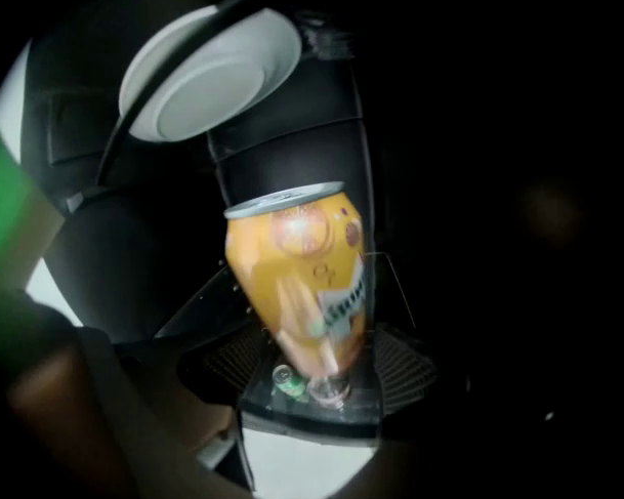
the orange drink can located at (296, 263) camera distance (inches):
2
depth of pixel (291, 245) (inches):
2
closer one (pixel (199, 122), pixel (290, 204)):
pixel (290, 204)
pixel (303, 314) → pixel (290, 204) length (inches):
2
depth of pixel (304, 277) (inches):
2
